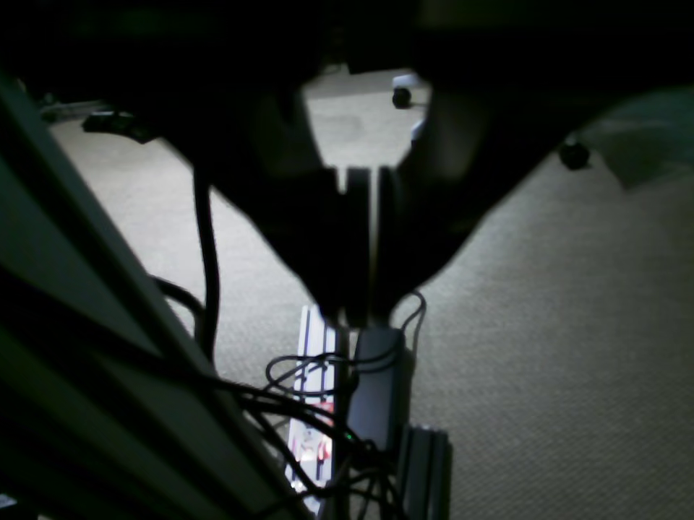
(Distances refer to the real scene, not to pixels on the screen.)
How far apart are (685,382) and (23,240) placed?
877mm

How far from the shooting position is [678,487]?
529mm

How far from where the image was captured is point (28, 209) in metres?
0.117

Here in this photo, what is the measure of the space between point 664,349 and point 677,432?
164mm

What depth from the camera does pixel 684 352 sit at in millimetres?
679

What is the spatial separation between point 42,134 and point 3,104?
0.012 metres

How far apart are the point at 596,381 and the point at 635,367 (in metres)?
0.079

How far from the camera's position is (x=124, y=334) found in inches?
5.96

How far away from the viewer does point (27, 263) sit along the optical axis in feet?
0.380

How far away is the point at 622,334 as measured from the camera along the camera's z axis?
724 mm

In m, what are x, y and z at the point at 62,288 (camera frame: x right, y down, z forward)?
(-0.089, 0.009, 0.127)

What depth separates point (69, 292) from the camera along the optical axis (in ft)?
0.423

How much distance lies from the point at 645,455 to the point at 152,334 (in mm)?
715

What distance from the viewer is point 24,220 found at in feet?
0.379

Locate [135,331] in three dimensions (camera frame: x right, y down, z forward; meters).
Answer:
(-0.084, 0.029, 0.157)

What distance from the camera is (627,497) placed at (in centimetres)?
53.3

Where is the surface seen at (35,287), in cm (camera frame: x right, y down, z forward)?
(-9.0, 0.8, 11.8)

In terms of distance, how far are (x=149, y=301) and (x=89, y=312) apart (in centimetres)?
2.7
